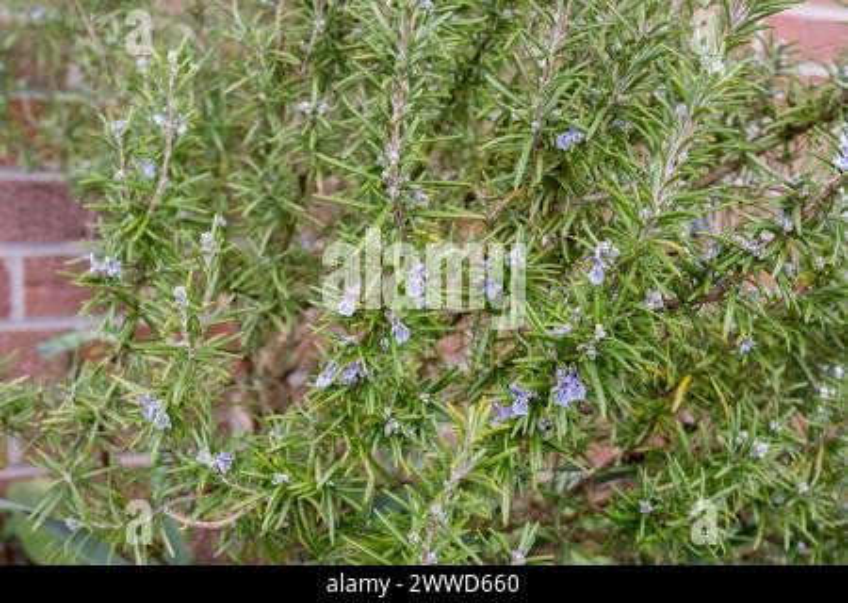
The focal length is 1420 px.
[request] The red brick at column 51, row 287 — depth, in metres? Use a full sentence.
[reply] From the look of it, the red brick at column 51, row 287 is 1.56 m from the camera.
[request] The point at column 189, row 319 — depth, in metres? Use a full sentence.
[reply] Along the camera's viewing axis, the point at column 189, row 319 is 1.04 m out.
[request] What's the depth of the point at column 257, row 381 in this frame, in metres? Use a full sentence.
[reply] In this image, the depth of the point at column 257, row 381 is roughly 1.28 m.
